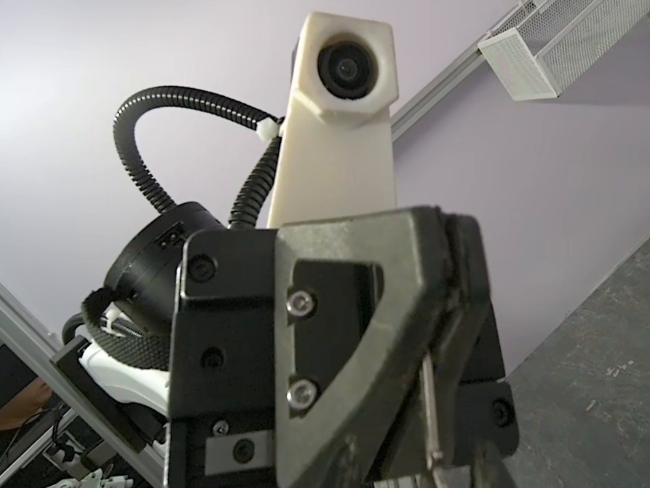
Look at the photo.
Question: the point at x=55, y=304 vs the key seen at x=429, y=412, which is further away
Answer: point at x=55, y=304

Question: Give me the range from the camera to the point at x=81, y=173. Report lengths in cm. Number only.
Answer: 76.0

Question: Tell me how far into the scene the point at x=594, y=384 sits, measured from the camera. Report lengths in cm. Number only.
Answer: 58.1

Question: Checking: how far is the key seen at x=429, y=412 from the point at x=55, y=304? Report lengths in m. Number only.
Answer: 0.798

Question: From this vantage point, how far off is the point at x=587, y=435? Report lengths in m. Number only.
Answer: 0.538

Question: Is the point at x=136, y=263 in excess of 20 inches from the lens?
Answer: no

